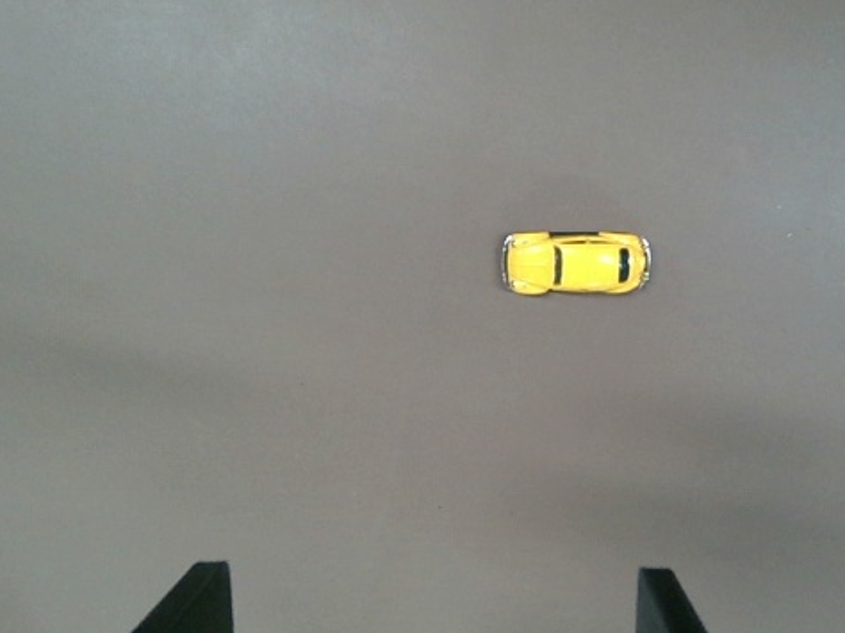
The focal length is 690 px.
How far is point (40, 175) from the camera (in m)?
0.544
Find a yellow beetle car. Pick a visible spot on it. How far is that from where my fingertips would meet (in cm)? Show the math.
Where the fingertips would meet: at (440, 582), depth ≈ 16.4 cm
Yellow beetle car: at (542, 261), depth ≈ 51.9 cm
Ahead = object depth - fingertip depth = 51.9 - 16.4 = 35.5 cm
Right of the fingertips ≈ 5.4 cm
Down from the fingertips ≈ -11.2 cm
Straight-line distance = √(ahead² + right² + down²) = √(35.5² + 5.4² + (-11.2)²) = 37.6 cm
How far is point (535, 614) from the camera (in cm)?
60.4
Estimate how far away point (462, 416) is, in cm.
57.4
